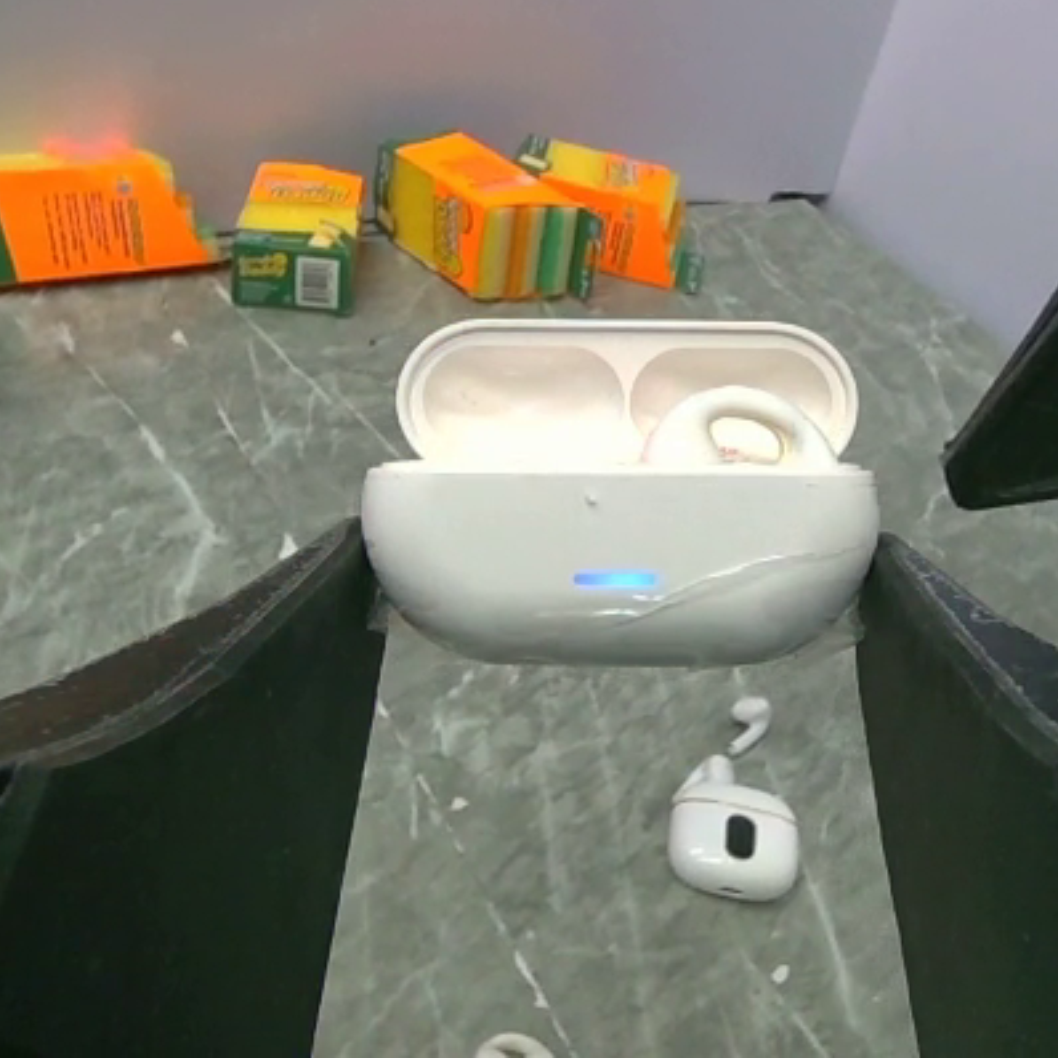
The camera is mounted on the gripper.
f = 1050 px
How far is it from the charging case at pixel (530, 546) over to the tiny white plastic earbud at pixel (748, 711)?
~38.0 centimeters
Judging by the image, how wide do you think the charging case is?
~6.4 centimeters
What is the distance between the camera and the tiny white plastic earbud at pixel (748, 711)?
~48.4 centimeters
